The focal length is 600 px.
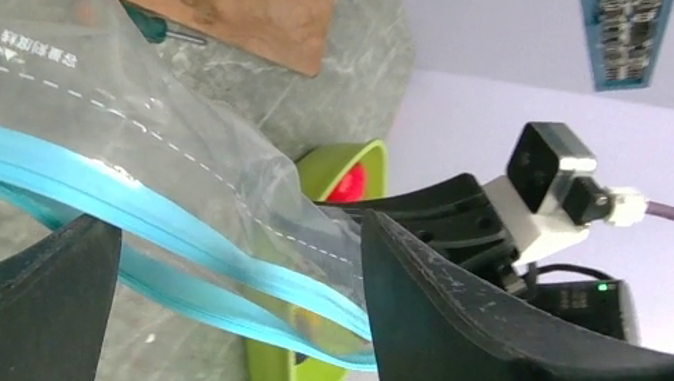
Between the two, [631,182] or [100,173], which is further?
[631,182]

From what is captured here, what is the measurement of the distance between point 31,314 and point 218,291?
70mm

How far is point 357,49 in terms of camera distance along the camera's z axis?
0.848 m

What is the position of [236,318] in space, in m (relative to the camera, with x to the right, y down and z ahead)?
(-0.028, 0.035, 0.163)

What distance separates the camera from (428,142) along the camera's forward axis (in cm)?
107.4

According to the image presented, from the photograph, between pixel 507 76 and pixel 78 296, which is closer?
pixel 78 296

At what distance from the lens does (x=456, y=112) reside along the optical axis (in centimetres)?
108.6

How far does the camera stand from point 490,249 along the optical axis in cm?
33.1

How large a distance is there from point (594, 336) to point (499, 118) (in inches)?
40.25

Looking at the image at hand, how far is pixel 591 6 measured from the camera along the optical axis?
330mm

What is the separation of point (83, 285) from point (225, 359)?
626mm

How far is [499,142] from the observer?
3.422ft

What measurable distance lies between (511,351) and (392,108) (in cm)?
101.1

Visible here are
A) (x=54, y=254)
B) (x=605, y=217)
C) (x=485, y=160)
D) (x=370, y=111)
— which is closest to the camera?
(x=54, y=254)

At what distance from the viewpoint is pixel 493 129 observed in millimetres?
1057

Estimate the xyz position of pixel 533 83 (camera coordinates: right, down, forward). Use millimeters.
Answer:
(334, -186, 1058)

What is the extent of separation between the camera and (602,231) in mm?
945

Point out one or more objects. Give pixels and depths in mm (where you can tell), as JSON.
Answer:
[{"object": "teal zipper", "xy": [95, 189], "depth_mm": 127}, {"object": "bag", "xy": [95, 86]}]
